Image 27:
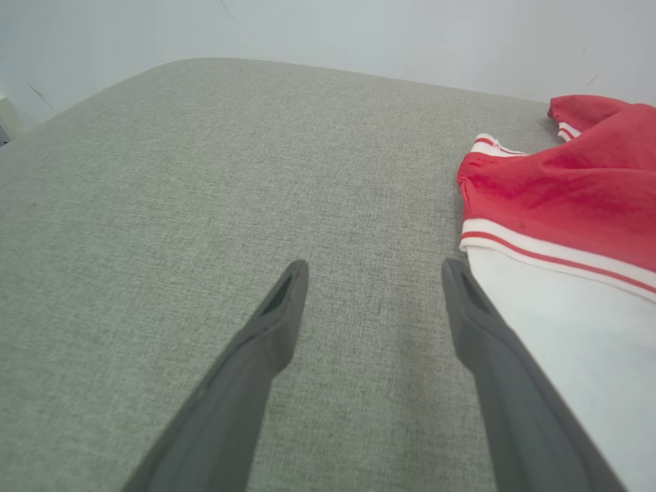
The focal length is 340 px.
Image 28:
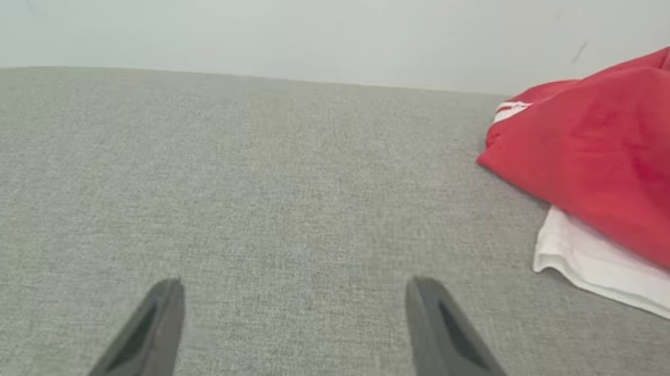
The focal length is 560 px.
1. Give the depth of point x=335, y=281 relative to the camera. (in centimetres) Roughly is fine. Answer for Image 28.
23 cm
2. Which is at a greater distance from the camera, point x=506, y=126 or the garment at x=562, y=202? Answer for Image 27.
point x=506, y=126
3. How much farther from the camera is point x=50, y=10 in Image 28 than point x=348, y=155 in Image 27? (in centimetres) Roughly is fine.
36 cm
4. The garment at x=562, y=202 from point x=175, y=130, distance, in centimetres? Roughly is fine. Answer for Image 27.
26 cm
